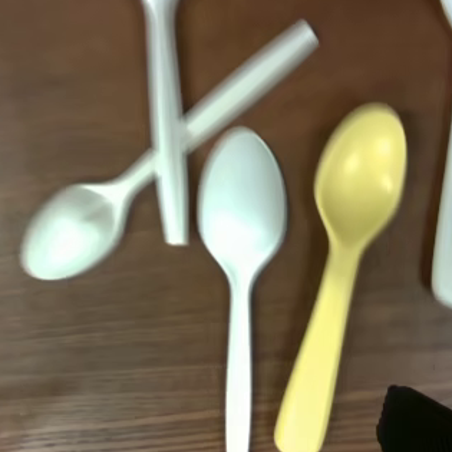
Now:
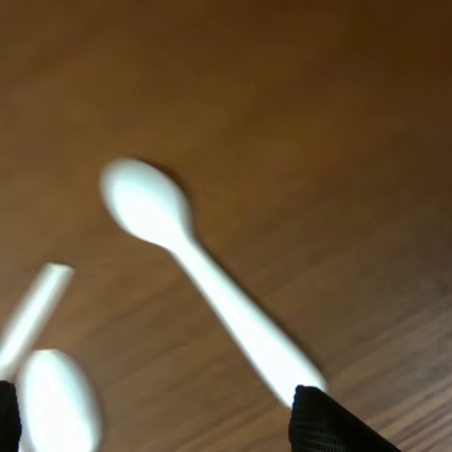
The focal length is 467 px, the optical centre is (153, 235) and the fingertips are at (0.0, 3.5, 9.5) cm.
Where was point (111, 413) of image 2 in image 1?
[296, 231]
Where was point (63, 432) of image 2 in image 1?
[239, 233]
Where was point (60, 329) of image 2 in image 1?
[274, 112]
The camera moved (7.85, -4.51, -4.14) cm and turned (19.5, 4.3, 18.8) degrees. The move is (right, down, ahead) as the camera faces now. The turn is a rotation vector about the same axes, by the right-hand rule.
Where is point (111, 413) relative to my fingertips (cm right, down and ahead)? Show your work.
In image 1: (296, 231)
Lens distortion: small
With the camera's turn undone = (296, 231) rotated by (-19.5, -4.3, -18.8) degrees = (281, 349)
Shift in x = 281 − 111 = 170 px
Pixels from centre = 281 − 153 = 128 px
Depth = (focal length × move right − pixels from centre × move ahead) ÷ shift = (467 × 7.85 − 128 × (-4.14)) ÷ 170 = (3665.95 − (-529.92)) ÷ 170 = 4195.87 ÷ 170 = 24.7 cm
Right of the camera = (x − centre x) × depth ÷ focal length = (111 − 153) × 24.7 ÷ 467 = -2.2 cm
Down from the camera = (y − centre y) × depth ÷ focal length = (413 − 235) × 24.7 ÷ 467 = 9.4 cm
Offset = (right, down, depth) − fingertips = (-2.2, 9.4, 24.7) − (0.0, 3.5, 9.5) = (-2.2, 5.9, 15.2) cm
Between the fingers? no
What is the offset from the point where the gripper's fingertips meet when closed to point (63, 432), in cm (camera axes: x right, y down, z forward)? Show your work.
In image 1: (239, 233)
Lens distortion: small
With the camera's turn undone = (239, 233) rotated by (-19.5, -4.3, -18.8) degrees = (228, 370)
Shift in x = 228 − 63 = 165 px
Pixels from centre = 228 − 153 = 75 px
Depth = (focal length × move right − pixels from centre × move ahead) ÷ shift = (467 × 7.85 − 75 × (-4.14)) ÷ 165 = (3665.95 − (-310.5)) ÷ 165 = 3976.45 ÷ 165 = 24.1 cm
Right of the camera = (x − centre x) × depth ÷ focal length = (63 − 153) × 24.1 ÷ 467 = -4.6 cm
Down from the camera = (y − centre y) × depth ÷ focal length = (432 − 235) × 24.1 ÷ 467 = 10.2 cm
Offset = (right, down, depth) − fingertips = (-4.6, 10.2, 24.1) − (0.0, 3.5, 9.5) = (-4.6, 6.7, 14.6) cm
Between the fingers? no
